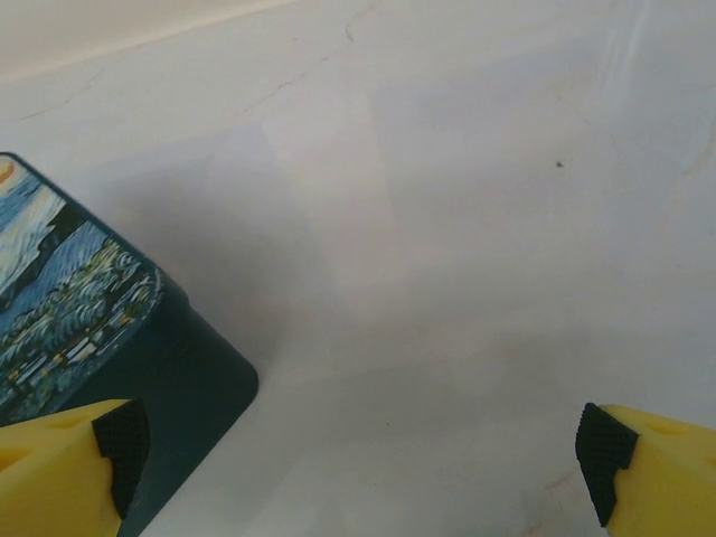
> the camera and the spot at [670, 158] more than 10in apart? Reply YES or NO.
NO
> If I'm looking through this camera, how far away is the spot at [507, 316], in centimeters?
17.4cm
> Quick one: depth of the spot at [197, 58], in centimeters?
34.2cm
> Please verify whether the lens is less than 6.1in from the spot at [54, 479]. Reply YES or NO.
YES
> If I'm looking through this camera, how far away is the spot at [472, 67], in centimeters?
26.7cm
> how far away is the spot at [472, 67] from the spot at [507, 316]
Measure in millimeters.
170mm
